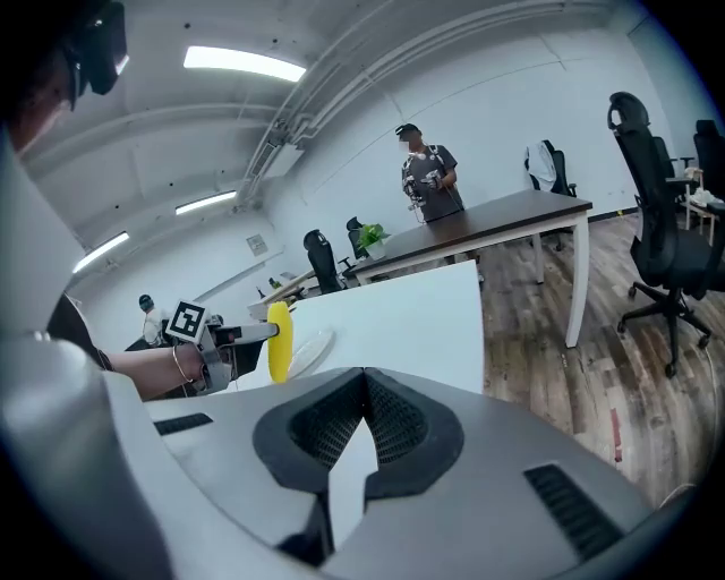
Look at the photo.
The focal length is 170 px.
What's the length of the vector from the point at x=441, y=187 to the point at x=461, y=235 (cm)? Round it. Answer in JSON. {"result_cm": 78}
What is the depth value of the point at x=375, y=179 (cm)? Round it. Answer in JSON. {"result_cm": 260}
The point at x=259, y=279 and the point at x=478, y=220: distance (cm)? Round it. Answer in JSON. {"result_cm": 517}
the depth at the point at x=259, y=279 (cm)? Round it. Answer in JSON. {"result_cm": 446}
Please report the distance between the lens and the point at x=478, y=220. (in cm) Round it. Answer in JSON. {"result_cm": 75}
